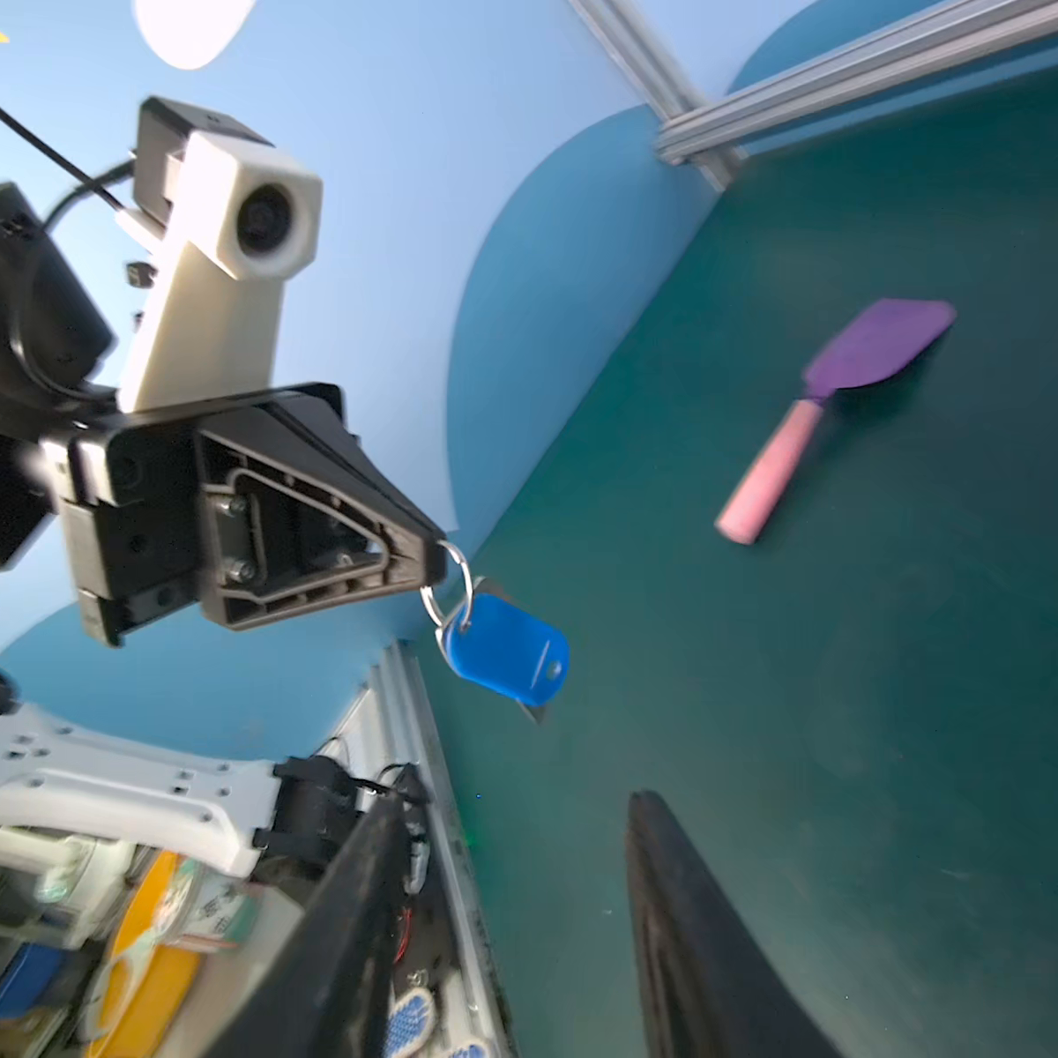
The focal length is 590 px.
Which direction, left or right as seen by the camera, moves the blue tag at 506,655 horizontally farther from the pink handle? left
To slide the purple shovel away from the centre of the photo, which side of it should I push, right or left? left
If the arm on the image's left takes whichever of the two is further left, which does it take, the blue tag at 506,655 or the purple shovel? the blue tag
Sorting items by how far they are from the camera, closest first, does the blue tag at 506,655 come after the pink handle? no
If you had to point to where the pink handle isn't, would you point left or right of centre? left
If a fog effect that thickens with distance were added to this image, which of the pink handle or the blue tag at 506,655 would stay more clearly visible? the blue tag
